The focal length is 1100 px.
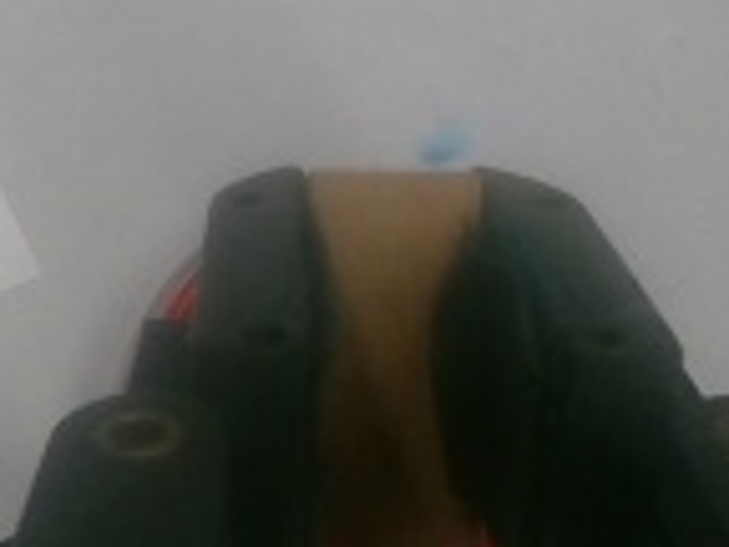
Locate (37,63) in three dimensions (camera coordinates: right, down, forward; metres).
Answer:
(-0.060, -0.039, 0.198)

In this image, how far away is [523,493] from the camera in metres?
0.08

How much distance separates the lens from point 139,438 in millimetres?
72

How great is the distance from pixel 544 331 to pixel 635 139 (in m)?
0.15

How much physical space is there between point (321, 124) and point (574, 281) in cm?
12.6

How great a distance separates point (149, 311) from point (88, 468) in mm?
119

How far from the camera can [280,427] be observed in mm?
79

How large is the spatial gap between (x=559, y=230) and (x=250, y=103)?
0.392 ft

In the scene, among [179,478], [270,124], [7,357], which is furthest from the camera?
[270,124]

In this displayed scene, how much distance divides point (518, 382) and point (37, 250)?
12.2 centimetres

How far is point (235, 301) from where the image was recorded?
3.43 inches

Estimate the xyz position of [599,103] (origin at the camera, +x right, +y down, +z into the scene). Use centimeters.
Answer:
(4.9, -3.6, 23.2)

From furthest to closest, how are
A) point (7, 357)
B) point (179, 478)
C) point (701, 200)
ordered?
point (701, 200) → point (7, 357) → point (179, 478)

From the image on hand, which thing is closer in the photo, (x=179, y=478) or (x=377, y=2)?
(x=179, y=478)

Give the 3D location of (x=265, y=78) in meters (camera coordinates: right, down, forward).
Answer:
(-0.019, -0.038, 0.211)

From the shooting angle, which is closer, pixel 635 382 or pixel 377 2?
pixel 635 382

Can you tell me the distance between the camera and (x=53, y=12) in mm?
203

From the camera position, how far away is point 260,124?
207mm

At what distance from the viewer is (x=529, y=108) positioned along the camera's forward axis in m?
0.23

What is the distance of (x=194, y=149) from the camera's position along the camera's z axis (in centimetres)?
20.1

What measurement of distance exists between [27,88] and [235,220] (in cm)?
11.0

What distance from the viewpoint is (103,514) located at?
0.07 m
